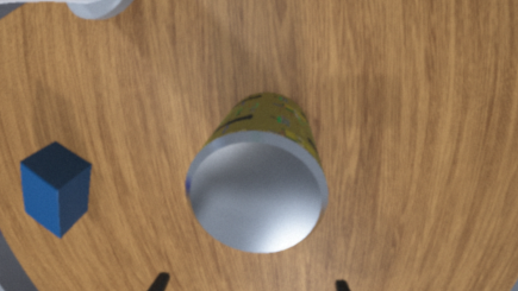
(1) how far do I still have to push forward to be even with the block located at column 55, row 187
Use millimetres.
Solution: 68 mm
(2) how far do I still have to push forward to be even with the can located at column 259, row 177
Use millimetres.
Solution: 17 mm
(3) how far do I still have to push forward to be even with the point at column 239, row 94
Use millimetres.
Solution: 128 mm
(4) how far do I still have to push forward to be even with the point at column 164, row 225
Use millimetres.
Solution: 126 mm
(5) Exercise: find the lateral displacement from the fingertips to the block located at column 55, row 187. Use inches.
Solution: left 7.8 in
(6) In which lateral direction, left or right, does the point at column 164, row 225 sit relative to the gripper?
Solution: left
